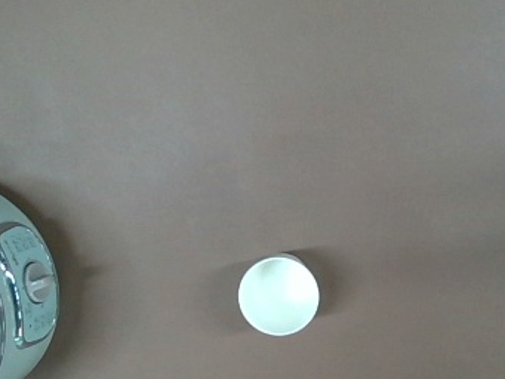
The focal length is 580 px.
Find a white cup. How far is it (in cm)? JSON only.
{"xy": [279, 296], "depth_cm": 56.3}
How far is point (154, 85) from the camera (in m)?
0.61
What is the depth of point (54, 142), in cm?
61.8
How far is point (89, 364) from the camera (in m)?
0.66
